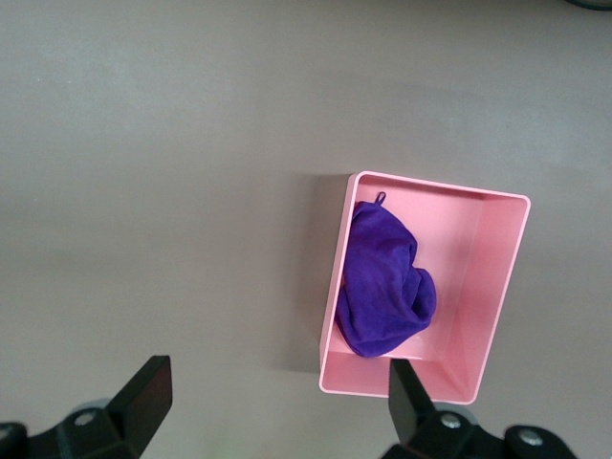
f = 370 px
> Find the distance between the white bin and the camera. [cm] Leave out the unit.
white bin not visible
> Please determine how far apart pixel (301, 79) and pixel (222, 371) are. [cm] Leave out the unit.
48.8
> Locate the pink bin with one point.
(479, 316)
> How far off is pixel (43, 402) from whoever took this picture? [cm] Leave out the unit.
61.9
